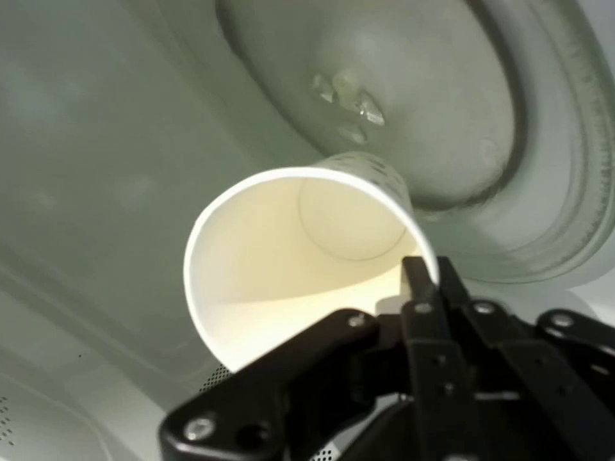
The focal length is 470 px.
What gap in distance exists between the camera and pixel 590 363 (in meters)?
0.10

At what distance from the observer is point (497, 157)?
0.21 meters

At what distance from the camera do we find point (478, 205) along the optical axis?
0.24 meters

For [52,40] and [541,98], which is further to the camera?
[52,40]

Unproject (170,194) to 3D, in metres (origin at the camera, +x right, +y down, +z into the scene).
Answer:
(-0.108, -0.029, 0.383)

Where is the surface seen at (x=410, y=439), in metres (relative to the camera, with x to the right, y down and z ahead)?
(0.018, 0.036, 0.079)

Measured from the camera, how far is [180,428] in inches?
3.33

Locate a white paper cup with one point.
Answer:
[270,255]

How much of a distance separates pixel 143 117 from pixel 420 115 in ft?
0.75

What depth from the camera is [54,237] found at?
340 millimetres

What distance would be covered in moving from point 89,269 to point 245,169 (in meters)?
0.15

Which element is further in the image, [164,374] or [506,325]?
[164,374]

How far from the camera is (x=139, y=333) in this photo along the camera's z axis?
0.38 metres

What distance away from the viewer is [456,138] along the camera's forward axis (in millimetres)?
216

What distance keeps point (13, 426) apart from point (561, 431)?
0.694 feet

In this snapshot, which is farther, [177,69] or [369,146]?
[177,69]

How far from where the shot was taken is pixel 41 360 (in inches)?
10.56

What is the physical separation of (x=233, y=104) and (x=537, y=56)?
23.6 centimetres
